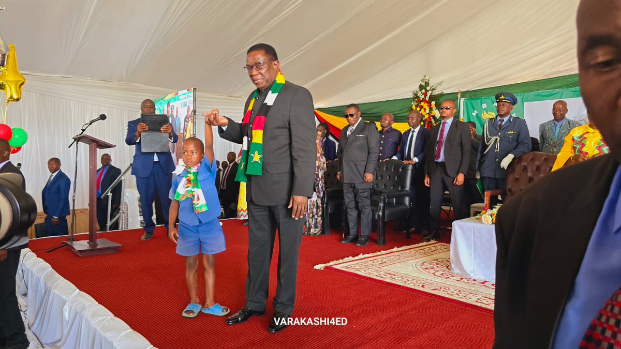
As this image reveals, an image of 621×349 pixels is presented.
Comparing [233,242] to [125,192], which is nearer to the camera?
[233,242]

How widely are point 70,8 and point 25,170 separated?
3467 mm

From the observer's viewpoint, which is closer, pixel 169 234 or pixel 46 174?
pixel 169 234

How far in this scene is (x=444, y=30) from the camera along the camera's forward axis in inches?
338

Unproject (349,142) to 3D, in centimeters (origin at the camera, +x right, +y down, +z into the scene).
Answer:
(50, -41, 565)

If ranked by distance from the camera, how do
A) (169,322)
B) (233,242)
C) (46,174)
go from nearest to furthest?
(169,322) → (233,242) → (46,174)

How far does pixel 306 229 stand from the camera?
6.22m

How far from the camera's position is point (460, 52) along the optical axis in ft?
28.1

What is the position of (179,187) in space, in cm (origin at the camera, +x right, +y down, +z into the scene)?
(-86, 9, 291)

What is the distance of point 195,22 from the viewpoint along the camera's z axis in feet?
21.3

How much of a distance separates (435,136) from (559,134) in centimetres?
161

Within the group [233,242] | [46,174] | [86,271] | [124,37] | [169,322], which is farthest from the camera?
[46,174]

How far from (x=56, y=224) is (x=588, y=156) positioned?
6826 mm

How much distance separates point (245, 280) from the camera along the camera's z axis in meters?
3.80

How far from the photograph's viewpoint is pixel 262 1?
20.5ft

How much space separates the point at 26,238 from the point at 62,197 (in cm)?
623

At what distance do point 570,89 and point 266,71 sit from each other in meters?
6.14

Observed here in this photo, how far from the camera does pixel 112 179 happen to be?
25.2 ft

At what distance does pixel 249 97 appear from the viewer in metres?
3.01

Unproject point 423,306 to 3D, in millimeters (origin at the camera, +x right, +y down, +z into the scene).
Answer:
(791, 931, 3094)

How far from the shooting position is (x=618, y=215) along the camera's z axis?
525mm

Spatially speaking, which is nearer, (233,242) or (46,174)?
(233,242)

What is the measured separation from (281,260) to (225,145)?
7.72 m
